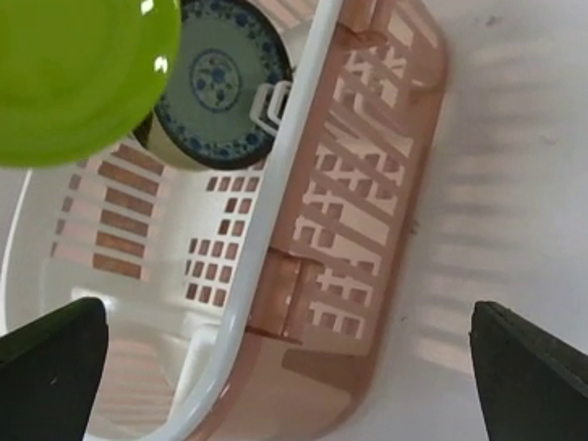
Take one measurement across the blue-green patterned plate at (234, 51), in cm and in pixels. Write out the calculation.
Physical size ≈ 13.0 cm
Edge pixels: (205, 166), (246, 1)
Size in the image = √((246 − 205)² + (166 − 1)²) = 170 px
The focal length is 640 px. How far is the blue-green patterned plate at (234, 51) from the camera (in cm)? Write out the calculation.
Depth = focal length × physical size ÷ size in the image = 640 × 13.0 ÷ 170 = 48.9 cm
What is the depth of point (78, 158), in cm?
32.2
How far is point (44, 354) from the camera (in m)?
0.12
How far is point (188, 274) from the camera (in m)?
0.62
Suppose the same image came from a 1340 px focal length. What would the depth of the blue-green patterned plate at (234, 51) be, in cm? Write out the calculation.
Depth = focal length × physical size ÷ size in the image = 1340 × 13.0 ÷ 170 = 102.5 cm
